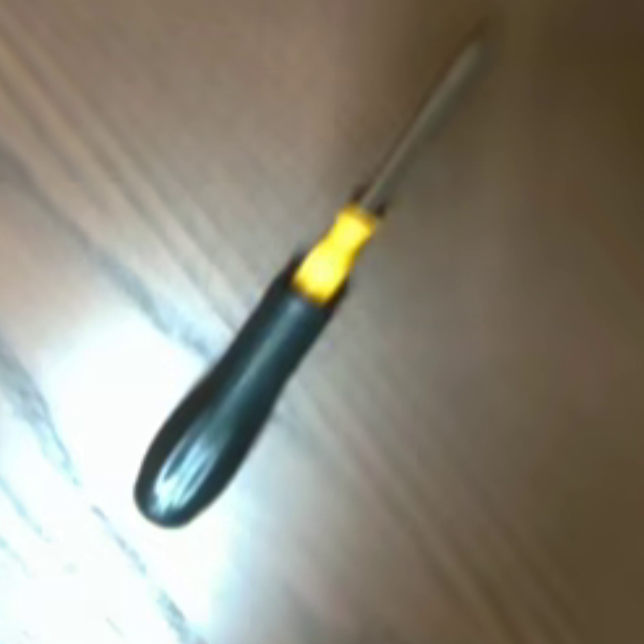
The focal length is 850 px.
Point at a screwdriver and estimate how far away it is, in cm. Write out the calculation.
Location: (212, 426)
Opposite edges: (151, 521), (479, 28)
Size in pixels = √((479 - 151)² + (521 - 28)²) = 592 px
Physical size ≈ 15.2 cm
Distance from the camera = focal length · physical size / size in pixels = 850 · 15.2 / 592 = 21.8 cm
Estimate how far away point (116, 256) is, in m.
0.233
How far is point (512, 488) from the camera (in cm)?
23.0
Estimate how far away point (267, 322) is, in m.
0.216
